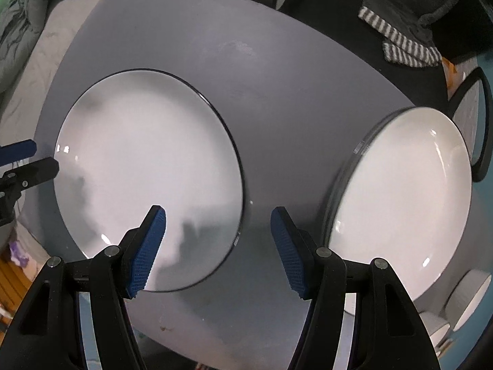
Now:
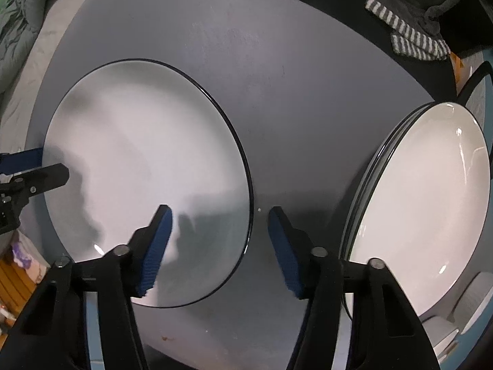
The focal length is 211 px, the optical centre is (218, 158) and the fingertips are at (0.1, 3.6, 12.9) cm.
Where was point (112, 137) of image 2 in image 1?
[119, 140]
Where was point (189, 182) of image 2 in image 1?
[187, 183]
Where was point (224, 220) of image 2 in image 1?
[216, 220]
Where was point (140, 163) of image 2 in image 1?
[143, 163]
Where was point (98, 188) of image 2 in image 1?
[102, 187]
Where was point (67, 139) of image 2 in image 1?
[78, 142]
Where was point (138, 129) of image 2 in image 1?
[142, 132]
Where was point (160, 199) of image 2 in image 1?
[158, 198]
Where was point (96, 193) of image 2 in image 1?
[101, 190]
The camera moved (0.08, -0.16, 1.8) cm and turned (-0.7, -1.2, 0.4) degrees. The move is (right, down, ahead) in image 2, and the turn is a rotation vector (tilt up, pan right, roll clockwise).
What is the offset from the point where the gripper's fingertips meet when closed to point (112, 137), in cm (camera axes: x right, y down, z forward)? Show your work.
Match in image 1: (119, 140)
Lens distortion: too large to triangulate
Depth by eye ≈ 13.0 cm
Right of the camera ≈ -7.2 cm
Down from the camera ≈ -1.4 cm
Offset = (right, down, depth) - fingertips = (-7.2, -1.4, 13.0) - (0.1, 3.6, 12.9) = (-7.3, -5.0, 0.1) cm
Would the fingertips close on that exact spot? no
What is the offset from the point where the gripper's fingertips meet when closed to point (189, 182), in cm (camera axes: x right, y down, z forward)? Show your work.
Match in image 1: (187, 183)
Lens distortion: small
With the camera's turn undone = (187, 183) rotated by (0.7, 1.2, -0.4) degrees = (192, 181)
Disparity in x = 192 - 189 = 3 px, too small to triangulate
Depth by eye ≈ 12.2 cm
Right of the camera = (x - centre x) · depth / focal length = (189 - 218) · 12.2 / 211 = -1.7 cm
Down from the camera = (y - centre y) · depth / focal length = (182 - 158) · 12.2 / 211 = 1.4 cm
Offset = (right, down, depth) - fingertips = (-1.7, 1.4, 12.2) - (0.1, 3.6, 12.9) = (-1.8, -2.2, -0.7) cm
Would the fingertips close on that exact spot? no
